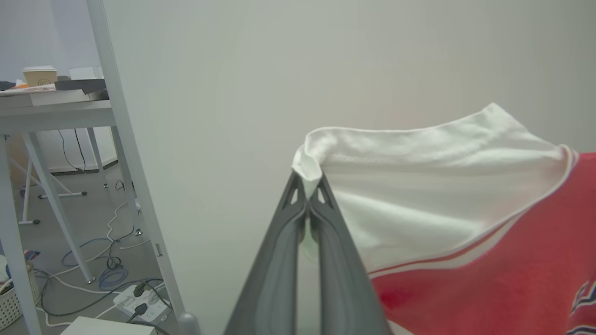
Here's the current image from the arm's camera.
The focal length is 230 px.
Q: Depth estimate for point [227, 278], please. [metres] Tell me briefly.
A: Relative to the camera, point [227, 278] sits at a depth of 0.507m.
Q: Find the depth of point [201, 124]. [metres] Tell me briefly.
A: The distance between the lens and point [201, 124] is 0.402m.
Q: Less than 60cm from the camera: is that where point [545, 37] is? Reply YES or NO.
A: YES.
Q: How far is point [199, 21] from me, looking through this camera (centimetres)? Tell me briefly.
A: The distance from the camera to point [199, 21] is 35.1cm.
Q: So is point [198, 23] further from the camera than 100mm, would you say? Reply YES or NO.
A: YES.
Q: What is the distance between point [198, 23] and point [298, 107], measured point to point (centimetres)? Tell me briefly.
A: The direct distance between point [198, 23] and point [298, 107] works out to 20.5cm.
